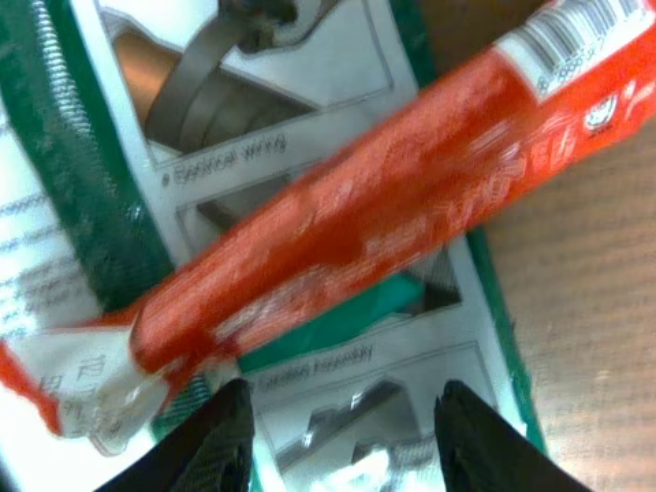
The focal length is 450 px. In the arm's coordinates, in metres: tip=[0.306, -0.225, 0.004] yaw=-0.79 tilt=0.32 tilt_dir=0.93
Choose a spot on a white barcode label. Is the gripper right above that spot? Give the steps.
White barcode label: pixel (576, 32)
Going straight down, the gripper lands at: (335, 402)
Error right in the image ≈ 0.039 m
Error up in the image ≈ 0.072 m
Image right, in the arm's axes = (cos(yaw), sin(yaw)) = (cos(-0.79), sin(-0.79)) = (0.704, -0.710)
Image up, in the arm's axes = (-sin(yaw), cos(yaw)) = (0.710, 0.704)
Move = error right * image right + error up * image up = 0.039 * (0.704, -0.710) + 0.072 * (0.710, 0.704) = (0.079, 0.023) m
Target = tip + move = (0.306, -0.225) + (0.079, 0.023) = (0.385, -0.202) m
Distance to move = sqrt(0.079^2 + 0.023^2) = 0.082 m
Lined up (within 0.02 m)? 0.082 >= 0.02, so no
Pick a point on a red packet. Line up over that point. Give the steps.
Red packet: pixel (558, 93)
Going straight down, the gripper lands at: (335, 402)
Error right in the image ≈ 0.036 m
Error up in the image ≈ 0.062 m
Image right, in the arm's axes = (cos(yaw), sin(yaw)) = (cos(-0.79), sin(-0.79)) = (0.704, -0.710)
Image up, in the arm's axes = (-sin(yaw), cos(yaw)) = (0.710, 0.704)
Move = error right * image right + error up * image up = 0.036 * (0.704, -0.710) + 0.062 * (0.710, 0.704) = (0.069, 0.018) m
Target = tip + move = (0.306, -0.225) + (0.069, 0.018) = (0.375, -0.207) m
Distance to move = sqrt(0.069^2 + 0.018^2) = 0.071 m
Already lined up (within 0.02 m)? 0.071 >= 0.02, so no
